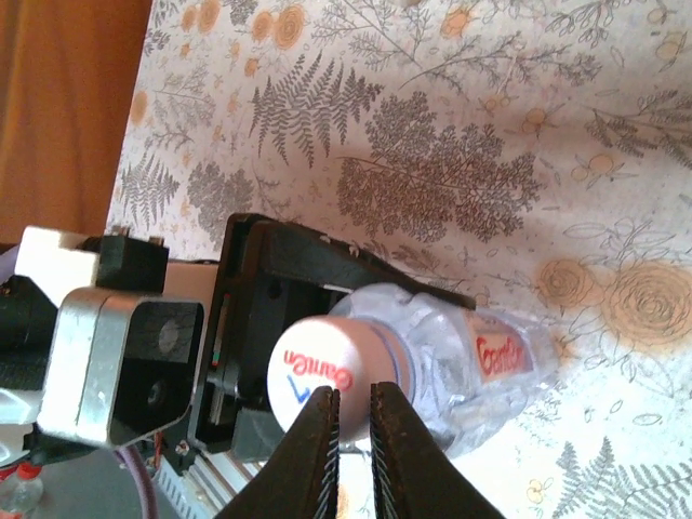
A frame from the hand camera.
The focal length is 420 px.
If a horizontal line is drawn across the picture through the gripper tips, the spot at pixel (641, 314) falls above it.
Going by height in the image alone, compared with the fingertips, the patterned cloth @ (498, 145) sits higher.
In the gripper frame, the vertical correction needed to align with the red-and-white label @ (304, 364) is 0.3 cm up.
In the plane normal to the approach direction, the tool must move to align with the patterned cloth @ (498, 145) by 9.1 cm to the right and 2.0 cm up.
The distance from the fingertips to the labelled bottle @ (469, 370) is 3.6 cm.
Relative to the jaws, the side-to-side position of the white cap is 0.3 cm to the left.
